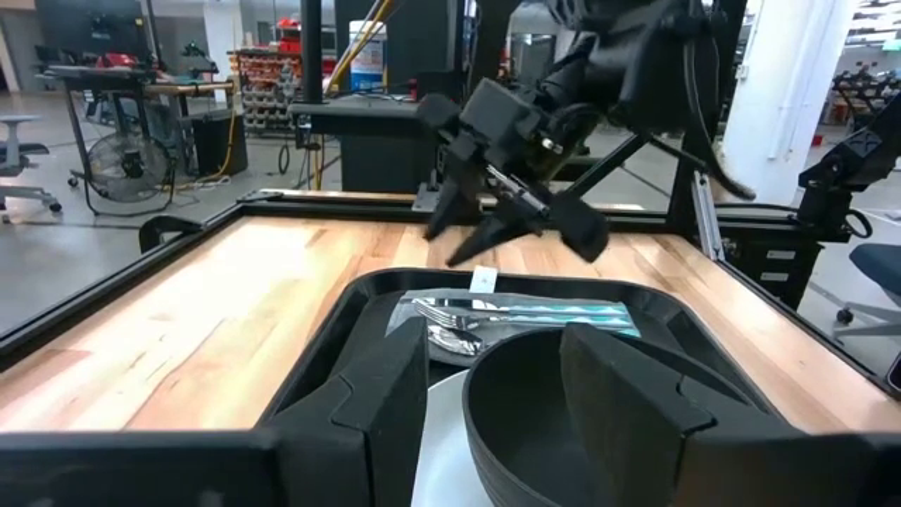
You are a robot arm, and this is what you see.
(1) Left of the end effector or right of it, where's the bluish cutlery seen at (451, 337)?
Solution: left
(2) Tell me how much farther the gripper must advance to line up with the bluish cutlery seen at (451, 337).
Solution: 27.5 centimetres
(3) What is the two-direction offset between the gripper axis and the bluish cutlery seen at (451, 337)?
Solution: left by 1.4 centimetres; down by 15.7 centimetres
